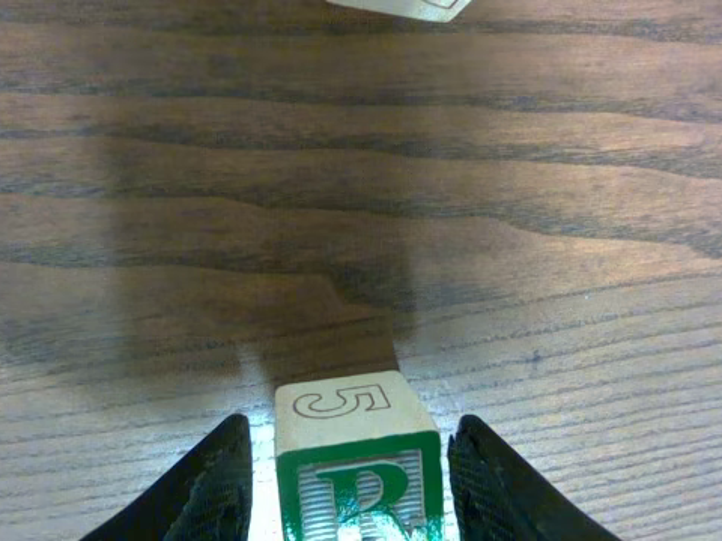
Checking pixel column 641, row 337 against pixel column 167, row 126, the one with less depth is pixel column 167, row 126.
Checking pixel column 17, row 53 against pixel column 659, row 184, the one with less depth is pixel column 17, row 53.
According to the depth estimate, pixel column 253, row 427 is 4.5 in from the camera.
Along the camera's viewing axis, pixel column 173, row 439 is 4.4 in out.
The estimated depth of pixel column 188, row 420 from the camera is 4.4 in.
